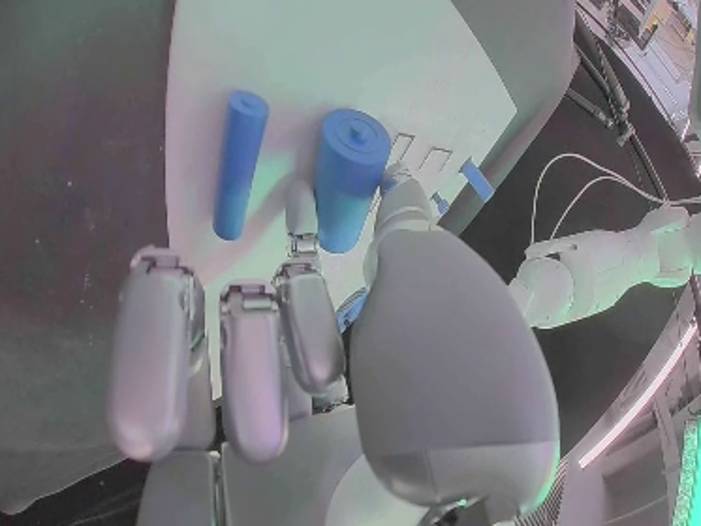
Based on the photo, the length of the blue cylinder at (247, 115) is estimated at 4.7 centimetres.
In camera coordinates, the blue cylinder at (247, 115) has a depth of 6.9 centimetres.
